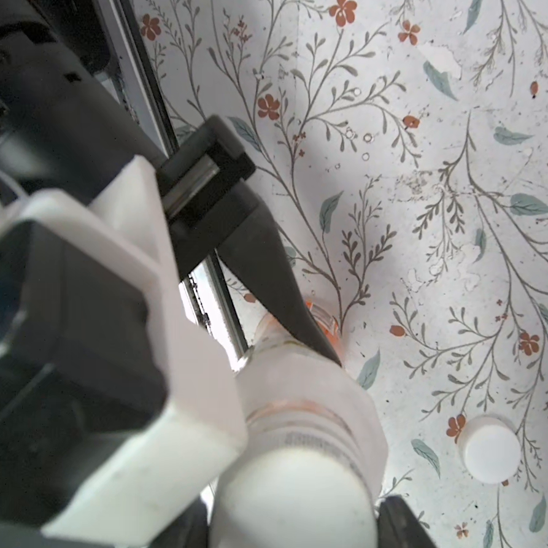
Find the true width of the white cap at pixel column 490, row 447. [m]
0.040 meters.

